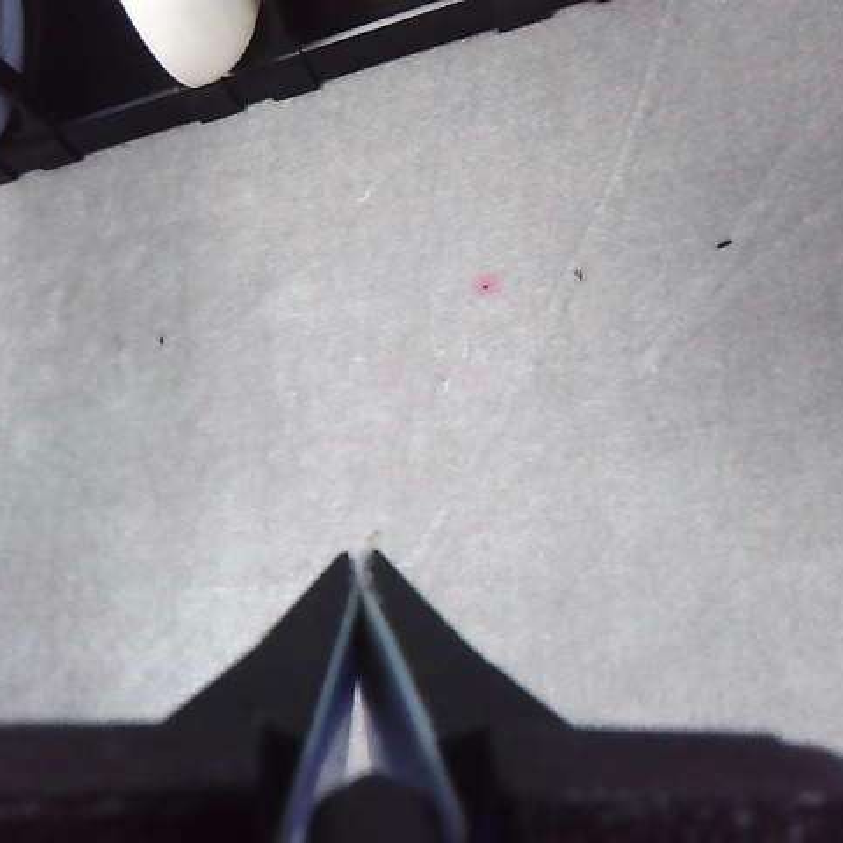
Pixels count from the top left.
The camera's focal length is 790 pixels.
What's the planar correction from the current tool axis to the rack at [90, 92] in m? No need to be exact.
0.14 to the left / 0.08 up

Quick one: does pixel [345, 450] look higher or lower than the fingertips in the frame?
higher

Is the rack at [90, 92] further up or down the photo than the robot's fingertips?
up

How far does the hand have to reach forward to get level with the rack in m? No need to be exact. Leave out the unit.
0.34

